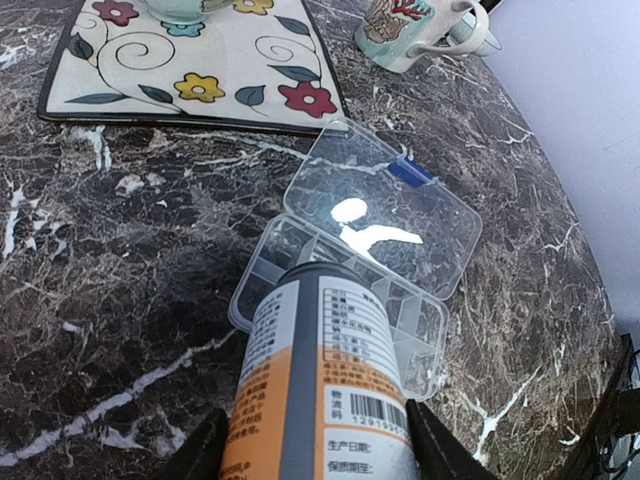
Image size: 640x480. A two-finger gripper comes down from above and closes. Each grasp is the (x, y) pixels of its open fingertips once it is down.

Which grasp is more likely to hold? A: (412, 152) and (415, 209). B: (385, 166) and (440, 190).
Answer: A

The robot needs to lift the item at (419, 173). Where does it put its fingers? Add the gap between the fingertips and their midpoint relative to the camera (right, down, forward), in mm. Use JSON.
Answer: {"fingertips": [[409, 149], [415, 210]], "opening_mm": 62, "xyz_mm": [81, -51, 264]}

